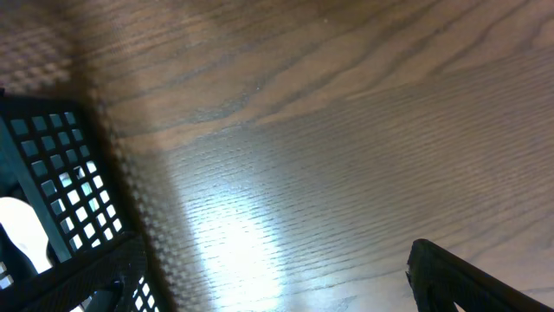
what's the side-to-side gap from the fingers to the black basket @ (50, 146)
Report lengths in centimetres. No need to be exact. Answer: 14 cm left.
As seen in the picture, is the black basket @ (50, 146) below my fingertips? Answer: No.
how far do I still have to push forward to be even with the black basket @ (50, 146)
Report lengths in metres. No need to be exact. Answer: ~0.08 m.
